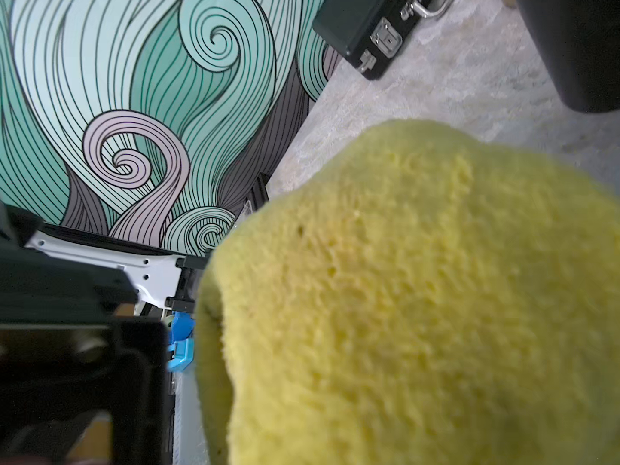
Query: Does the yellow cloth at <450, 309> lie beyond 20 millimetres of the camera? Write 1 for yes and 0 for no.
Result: 1
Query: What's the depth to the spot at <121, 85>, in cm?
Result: 53.7 centimetres.
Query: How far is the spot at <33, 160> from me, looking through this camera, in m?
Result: 0.572 metres.
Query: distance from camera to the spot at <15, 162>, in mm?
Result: 569 millimetres.
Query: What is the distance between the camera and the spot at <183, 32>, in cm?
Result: 51.2 centimetres.
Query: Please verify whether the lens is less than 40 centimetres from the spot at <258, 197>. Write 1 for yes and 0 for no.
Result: 0
